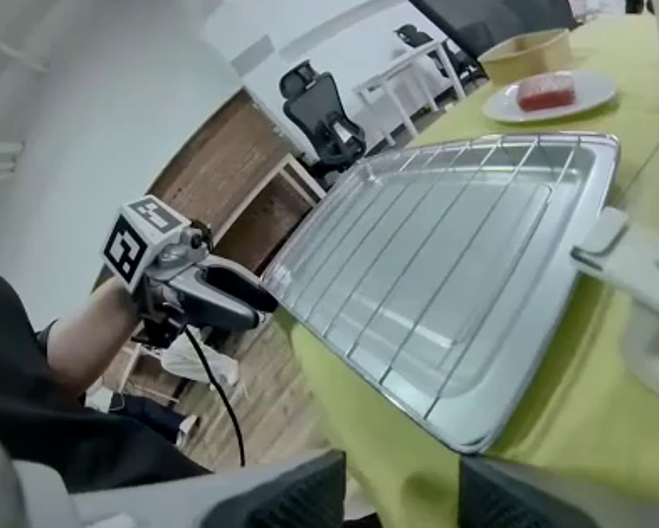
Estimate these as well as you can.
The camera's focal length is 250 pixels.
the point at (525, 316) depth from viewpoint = 0.087 metres.
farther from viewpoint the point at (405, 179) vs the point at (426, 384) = The point at (405, 179).
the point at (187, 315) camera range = 0.271 metres.
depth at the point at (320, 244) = 0.309 metres.
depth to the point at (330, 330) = 0.196 metres.
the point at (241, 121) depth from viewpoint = 2.404 metres.
